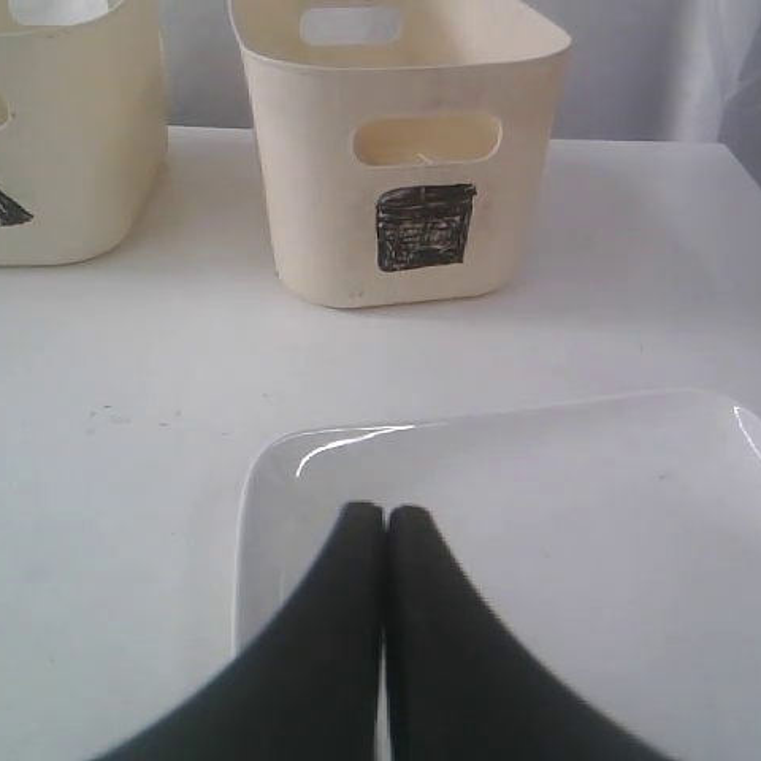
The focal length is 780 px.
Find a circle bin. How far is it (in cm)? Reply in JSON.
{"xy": [403, 143], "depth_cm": 57.6}
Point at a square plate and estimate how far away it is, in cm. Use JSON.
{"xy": [649, 538], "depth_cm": 33.3}
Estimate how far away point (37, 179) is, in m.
0.475
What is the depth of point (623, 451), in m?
0.377
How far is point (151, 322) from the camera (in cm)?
47.4
